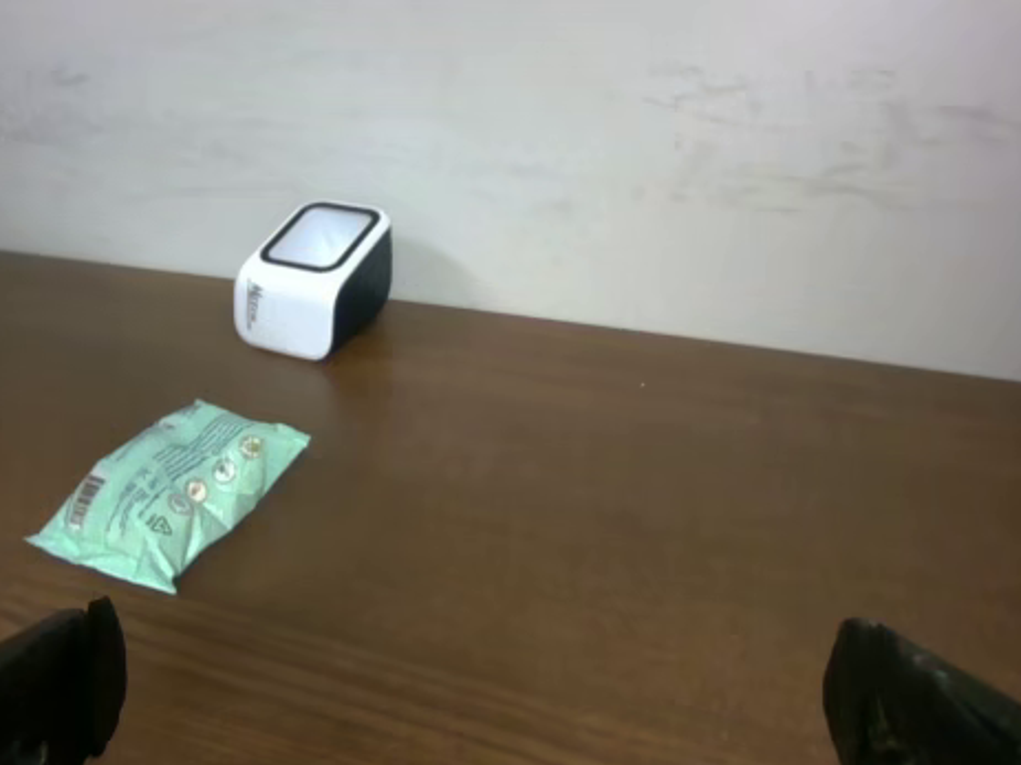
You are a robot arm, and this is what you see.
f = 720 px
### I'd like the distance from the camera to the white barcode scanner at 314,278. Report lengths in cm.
53 cm

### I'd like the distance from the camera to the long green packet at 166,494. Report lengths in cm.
33 cm

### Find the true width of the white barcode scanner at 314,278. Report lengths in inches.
5 in

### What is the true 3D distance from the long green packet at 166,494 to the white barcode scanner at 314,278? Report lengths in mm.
235 mm

